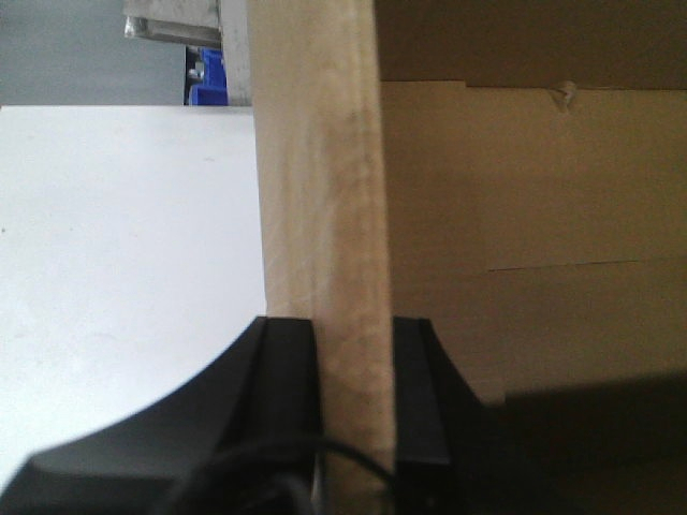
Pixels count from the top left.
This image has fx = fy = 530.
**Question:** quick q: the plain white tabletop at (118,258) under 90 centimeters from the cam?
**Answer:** Yes.

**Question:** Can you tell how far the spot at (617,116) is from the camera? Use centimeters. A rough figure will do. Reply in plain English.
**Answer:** In this image, the depth of the spot at (617,116) is roughly 40 centimeters.

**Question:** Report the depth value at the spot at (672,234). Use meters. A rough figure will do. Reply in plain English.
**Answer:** The spot at (672,234) is at a depth of 0.41 meters.

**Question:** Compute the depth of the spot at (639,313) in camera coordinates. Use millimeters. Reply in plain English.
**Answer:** The camera is separated from the spot at (639,313) by 380 millimeters.

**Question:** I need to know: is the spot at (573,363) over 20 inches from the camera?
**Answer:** No.

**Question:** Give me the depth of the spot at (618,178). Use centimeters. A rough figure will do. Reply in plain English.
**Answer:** Measured from the camera, the spot at (618,178) is 39 centimeters away.

